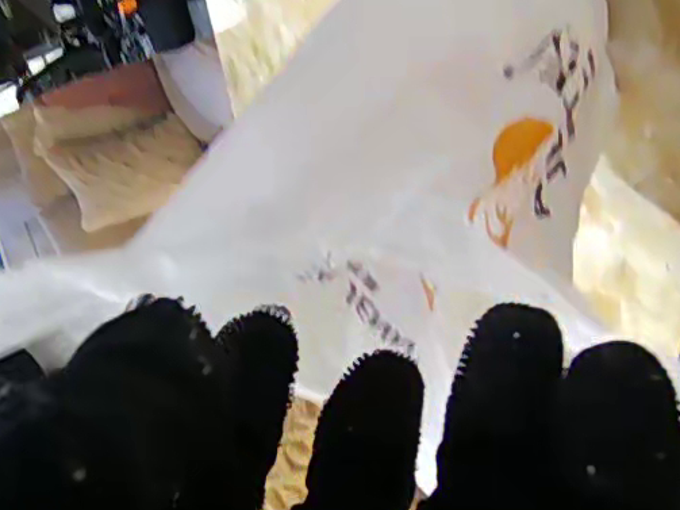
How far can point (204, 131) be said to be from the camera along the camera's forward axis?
101.8cm

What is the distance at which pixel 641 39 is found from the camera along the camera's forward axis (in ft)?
1.03

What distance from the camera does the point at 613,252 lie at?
1.223 ft

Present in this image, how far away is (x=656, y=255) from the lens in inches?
13.64

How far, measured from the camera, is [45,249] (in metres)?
0.85

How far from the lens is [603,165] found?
0.36 metres

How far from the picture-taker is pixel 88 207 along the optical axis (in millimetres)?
918

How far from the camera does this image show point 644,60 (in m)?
0.32
